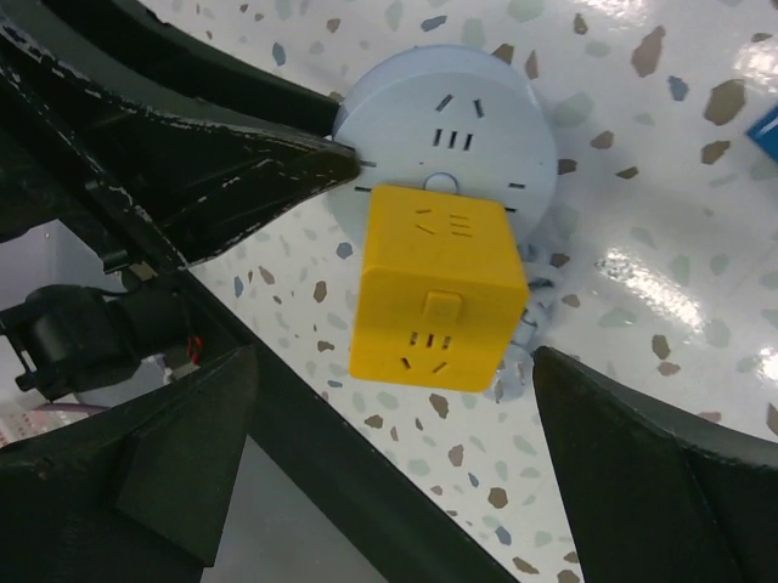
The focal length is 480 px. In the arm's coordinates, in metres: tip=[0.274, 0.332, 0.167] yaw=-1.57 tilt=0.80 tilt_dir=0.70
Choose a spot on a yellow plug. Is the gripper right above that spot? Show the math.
Yellow plug: pixel (444, 292)
Spot straight below the gripper: (436, 331)
Gap right in the image ≈ 0.004 m
Gap up in the image ≈ 0.016 m
Image right, in the arm's axes = (cos(yaw), sin(yaw)) = (cos(-1.57), sin(-1.57)) = (0.001, -1.000)
Image up, in the arm's axes = (-sin(yaw), cos(yaw)) = (1.000, 0.001)
Move = gap right · image right + gap up · image up = 0.004 · (0.001, -1.000) + 0.016 · (1.000, 0.001) = (0.016, -0.004) m
Target = tip + move = (0.274, 0.332) + (0.016, -0.004) = (0.290, 0.328) m
Length of the move = √(0.016² + (-0.004)²) = 0.016 m
Lined up (within 0.02 m)? 0.016 < 0.02, so yes
